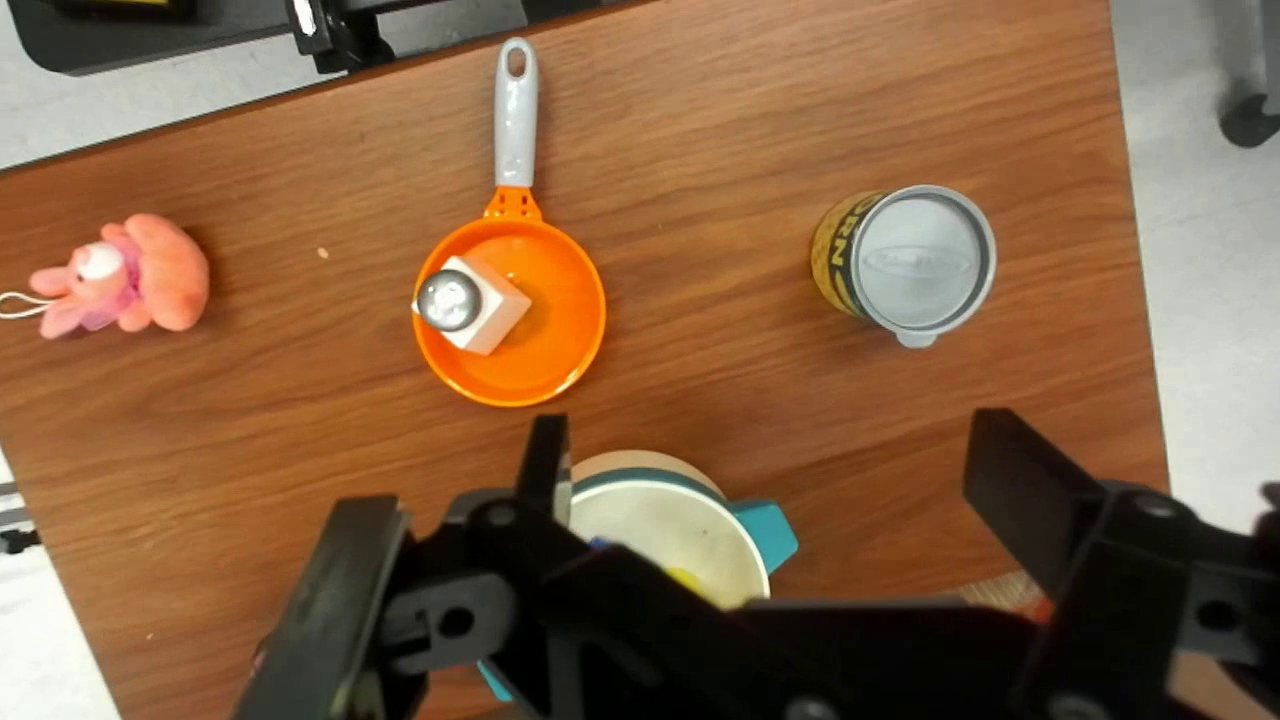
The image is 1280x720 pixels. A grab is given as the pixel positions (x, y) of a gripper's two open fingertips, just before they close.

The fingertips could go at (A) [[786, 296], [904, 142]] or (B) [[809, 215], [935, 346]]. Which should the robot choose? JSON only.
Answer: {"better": "B", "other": "slips"}

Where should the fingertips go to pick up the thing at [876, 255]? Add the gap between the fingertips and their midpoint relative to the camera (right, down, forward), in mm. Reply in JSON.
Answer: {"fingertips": [[877, 357], [911, 166]], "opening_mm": 90, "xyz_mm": [120, -45, 346]}

